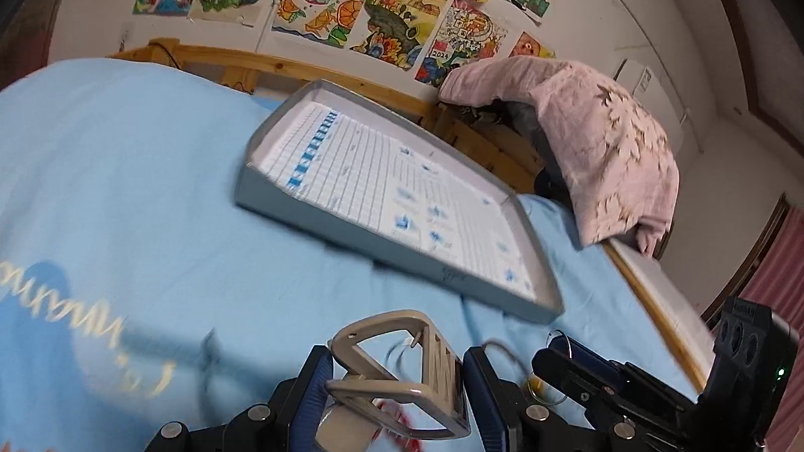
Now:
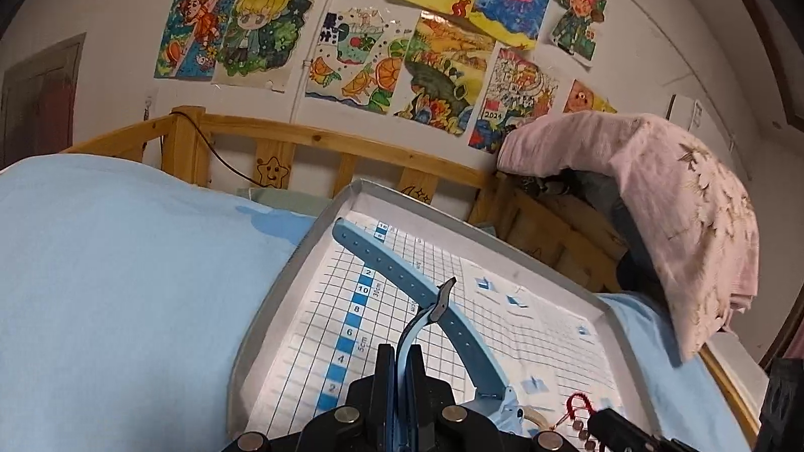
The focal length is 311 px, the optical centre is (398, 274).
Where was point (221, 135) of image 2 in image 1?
[193, 63]
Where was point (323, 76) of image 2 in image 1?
[290, 13]
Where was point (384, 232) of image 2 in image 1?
[334, 117]
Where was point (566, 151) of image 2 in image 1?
[499, 85]
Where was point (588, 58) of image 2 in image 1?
[539, 15]
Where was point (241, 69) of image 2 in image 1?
[216, 6]
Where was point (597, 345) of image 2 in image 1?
[499, 213]
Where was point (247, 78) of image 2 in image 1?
[221, 14]
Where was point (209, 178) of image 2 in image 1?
hidden
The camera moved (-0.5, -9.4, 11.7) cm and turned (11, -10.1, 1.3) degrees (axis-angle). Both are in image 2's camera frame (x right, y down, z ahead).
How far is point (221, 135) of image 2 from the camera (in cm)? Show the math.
In image 1: (193, 63)
Lens distortion: too large to triangulate
Estimated depth ≈ 76.1 cm
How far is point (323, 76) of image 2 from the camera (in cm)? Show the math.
In image 1: (290, 13)
Lens distortion: too large to triangulate
Estimated depth ≈ 75.6 cm
